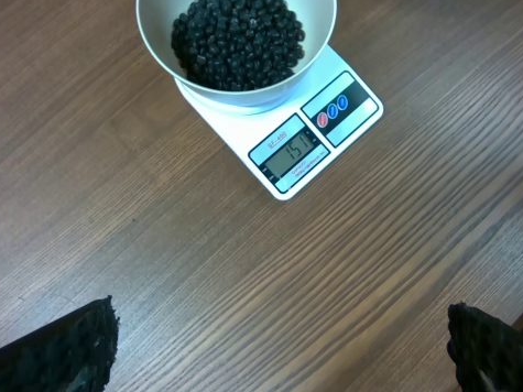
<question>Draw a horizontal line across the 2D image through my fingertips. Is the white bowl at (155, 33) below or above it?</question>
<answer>above</answer>
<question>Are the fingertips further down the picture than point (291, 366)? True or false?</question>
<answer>false</answer>
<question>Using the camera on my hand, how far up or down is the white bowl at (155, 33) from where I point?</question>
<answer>up by 62 millimeters</answer>
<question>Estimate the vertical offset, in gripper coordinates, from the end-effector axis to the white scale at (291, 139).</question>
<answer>down by 38 millimeters</answer>
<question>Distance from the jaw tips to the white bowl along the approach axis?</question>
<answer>271 millimeters</answer>
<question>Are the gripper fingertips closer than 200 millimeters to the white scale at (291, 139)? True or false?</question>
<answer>false</answer>
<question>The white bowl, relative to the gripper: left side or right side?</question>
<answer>left</answer>
